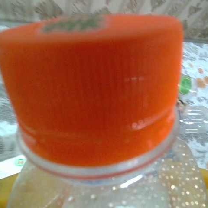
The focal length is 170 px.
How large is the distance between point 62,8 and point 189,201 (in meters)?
0.48

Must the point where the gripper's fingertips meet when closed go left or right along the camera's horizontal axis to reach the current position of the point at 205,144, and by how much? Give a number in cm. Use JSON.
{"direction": "right", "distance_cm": 26.0}

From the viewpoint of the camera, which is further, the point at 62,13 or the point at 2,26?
the point at 62,13

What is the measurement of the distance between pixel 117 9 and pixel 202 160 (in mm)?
451

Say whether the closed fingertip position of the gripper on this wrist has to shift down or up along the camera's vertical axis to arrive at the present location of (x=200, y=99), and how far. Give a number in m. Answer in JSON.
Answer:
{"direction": "up", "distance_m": 0.049}

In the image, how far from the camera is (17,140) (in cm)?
31.0

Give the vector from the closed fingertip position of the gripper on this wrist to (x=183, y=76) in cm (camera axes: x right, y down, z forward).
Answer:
(20.1, -10.5, 33.2)

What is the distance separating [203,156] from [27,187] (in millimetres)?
456

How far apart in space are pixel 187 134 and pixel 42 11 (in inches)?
18.97

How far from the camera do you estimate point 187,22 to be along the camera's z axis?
556 mm

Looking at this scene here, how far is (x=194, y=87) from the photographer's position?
0.50 m

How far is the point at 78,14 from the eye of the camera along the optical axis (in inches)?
17.85

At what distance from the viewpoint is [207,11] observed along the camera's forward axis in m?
0.52

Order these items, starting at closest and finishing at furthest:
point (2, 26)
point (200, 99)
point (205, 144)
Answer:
point (2, 26) < point (205, 144) < point (200, 99)

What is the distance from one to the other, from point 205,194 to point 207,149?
0.44m

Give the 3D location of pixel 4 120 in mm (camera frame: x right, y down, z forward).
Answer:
(-184, 30, 318)

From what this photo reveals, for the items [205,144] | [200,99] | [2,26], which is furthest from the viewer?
[200,99]

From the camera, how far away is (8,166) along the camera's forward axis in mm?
245

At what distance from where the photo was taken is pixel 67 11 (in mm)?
438

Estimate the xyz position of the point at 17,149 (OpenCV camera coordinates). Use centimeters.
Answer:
(-15.4, 8.1, 30.4)

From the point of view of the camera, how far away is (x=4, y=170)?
0.795 ft

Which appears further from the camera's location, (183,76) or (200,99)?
(200,99)

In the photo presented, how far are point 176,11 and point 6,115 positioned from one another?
1.768 ft

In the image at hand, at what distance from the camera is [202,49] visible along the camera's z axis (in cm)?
60.1

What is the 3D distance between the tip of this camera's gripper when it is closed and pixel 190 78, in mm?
417

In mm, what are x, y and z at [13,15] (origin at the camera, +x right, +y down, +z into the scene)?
(-225, -219, 424)
